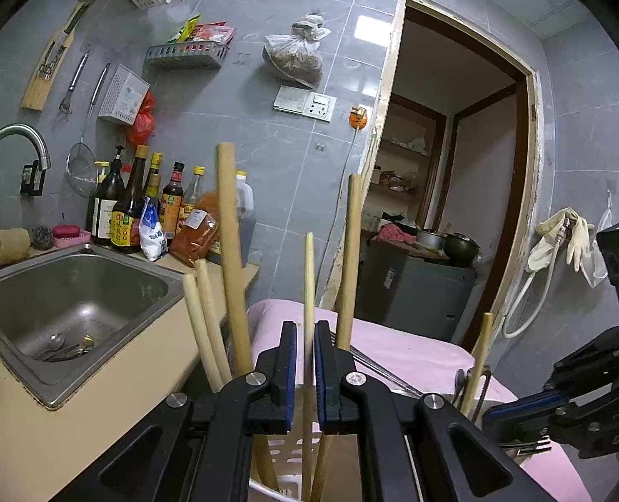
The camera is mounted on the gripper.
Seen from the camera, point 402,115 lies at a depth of 1906 mm.
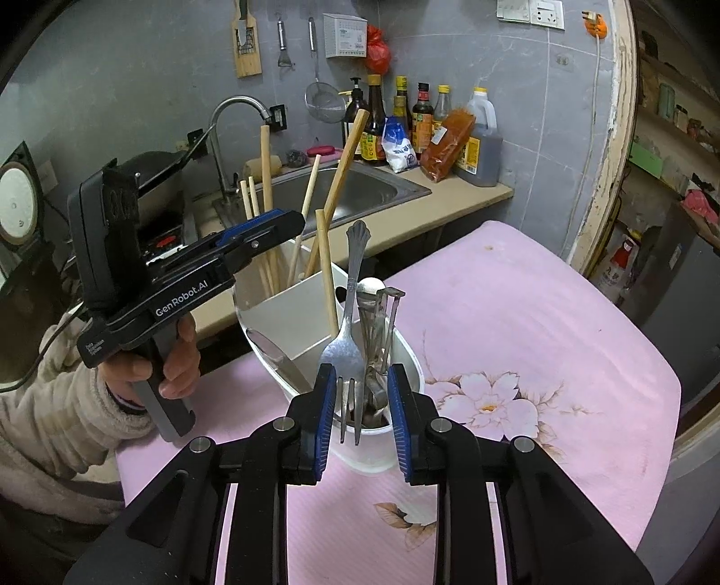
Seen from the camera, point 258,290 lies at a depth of 205 mm.
